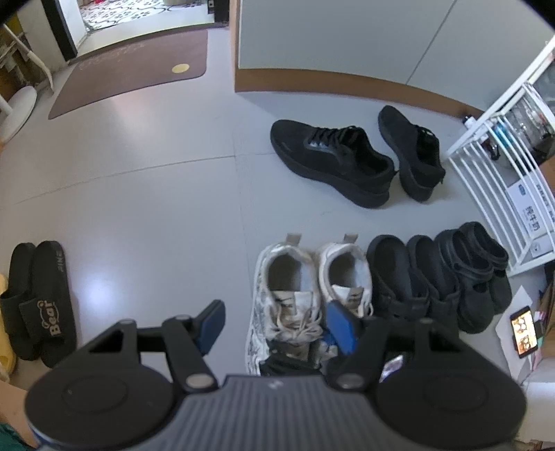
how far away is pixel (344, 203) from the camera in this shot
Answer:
approx. 20.9 in
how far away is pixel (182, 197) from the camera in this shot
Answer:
approx. 19.4 in
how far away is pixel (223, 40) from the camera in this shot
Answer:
approx. 26.6 in
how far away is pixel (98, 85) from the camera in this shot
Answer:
approx. 22.6 in
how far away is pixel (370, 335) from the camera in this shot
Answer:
approx. 3.3 in
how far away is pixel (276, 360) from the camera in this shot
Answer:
approx. 11.4 in
